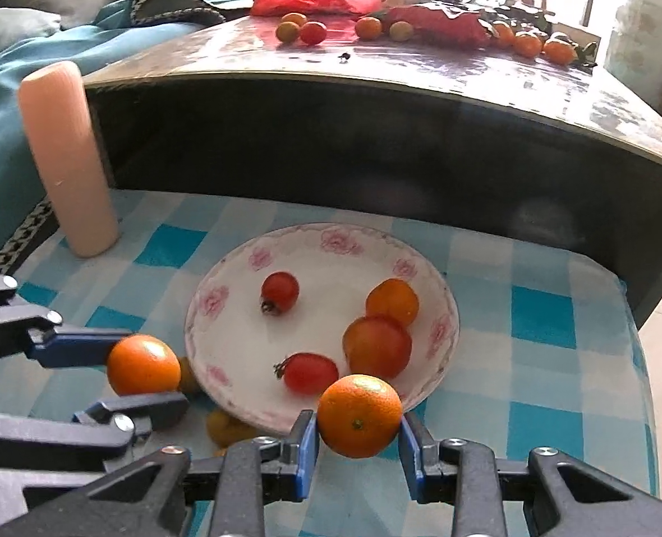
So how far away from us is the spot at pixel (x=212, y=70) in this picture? It's 32.1 centimetres away.
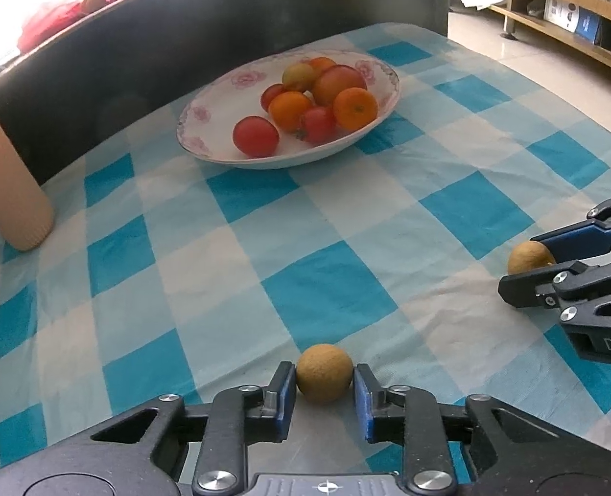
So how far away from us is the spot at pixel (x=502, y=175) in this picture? It's 22.9 centimetres away.
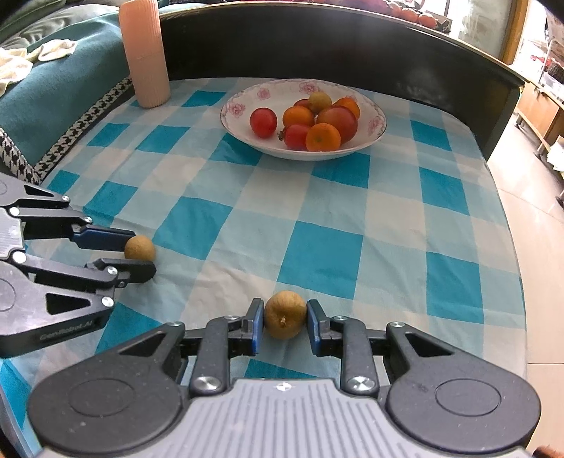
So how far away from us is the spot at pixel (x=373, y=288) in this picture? It's 17.9 centimetres away.
